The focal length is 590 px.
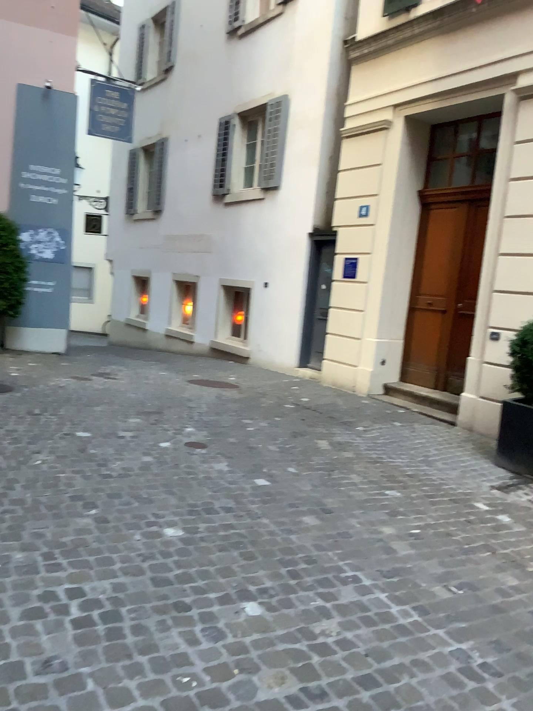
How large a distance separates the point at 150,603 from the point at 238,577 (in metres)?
0.47

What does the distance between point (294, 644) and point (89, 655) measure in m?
0.75

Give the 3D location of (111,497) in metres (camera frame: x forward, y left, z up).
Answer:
(3.29, 0.86, -0.83)

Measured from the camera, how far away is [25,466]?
352 centimetres

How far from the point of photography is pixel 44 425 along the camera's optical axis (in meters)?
4.43

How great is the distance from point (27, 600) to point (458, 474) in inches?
138

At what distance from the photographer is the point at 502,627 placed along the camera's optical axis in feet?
8.45

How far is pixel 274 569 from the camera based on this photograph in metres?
2.80

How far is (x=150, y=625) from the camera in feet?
7.20

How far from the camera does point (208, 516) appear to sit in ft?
10.7

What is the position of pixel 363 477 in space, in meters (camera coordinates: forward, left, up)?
(4.40, -0.73, -0.97)

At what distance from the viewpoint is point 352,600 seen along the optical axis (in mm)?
2631

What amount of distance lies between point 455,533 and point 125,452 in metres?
2.25

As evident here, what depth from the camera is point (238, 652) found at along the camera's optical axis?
2.12m

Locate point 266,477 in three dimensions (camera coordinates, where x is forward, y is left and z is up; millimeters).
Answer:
(4133, -7, -909)

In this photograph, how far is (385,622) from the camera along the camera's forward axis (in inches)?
98.2
